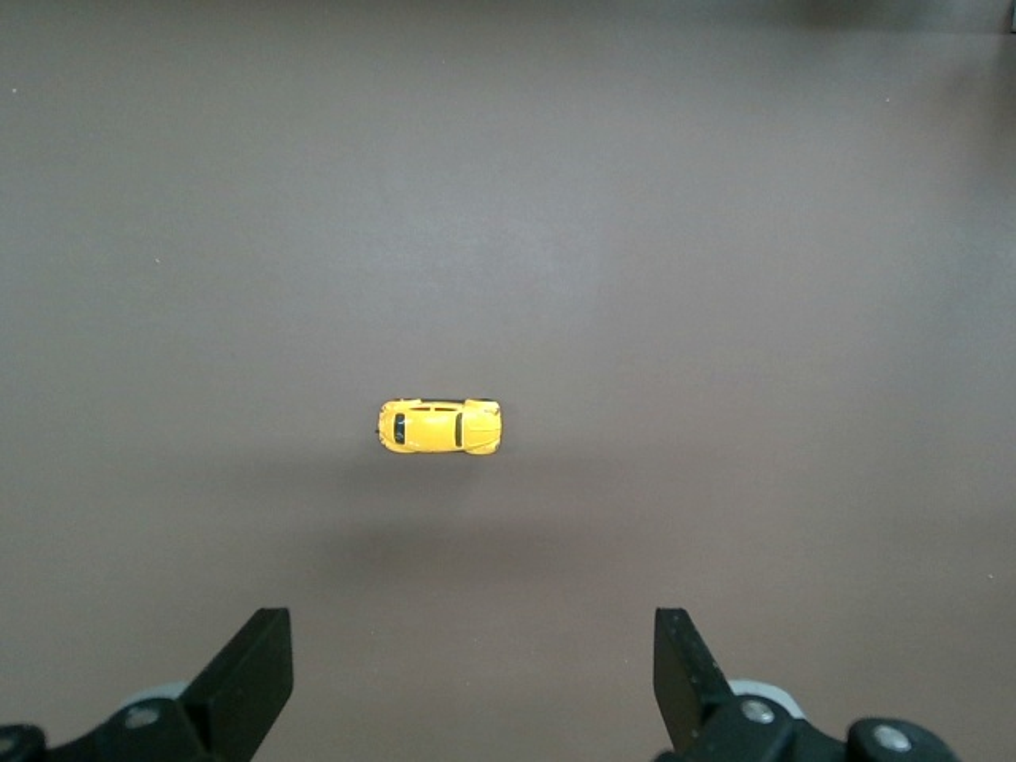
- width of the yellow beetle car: 0.044 m
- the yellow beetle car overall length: 0.106 m
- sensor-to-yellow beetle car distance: 0.523 m
